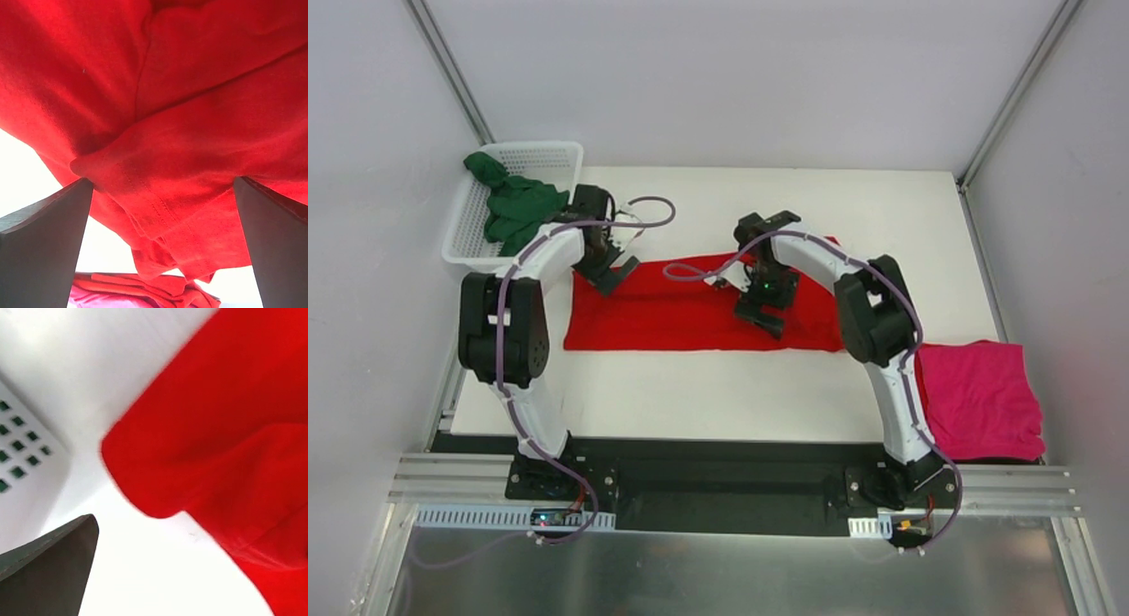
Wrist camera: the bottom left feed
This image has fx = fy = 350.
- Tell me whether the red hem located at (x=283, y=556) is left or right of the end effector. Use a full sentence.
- In the photo, the red hem located at (x=283, y=556) is found to the right of the gripper.
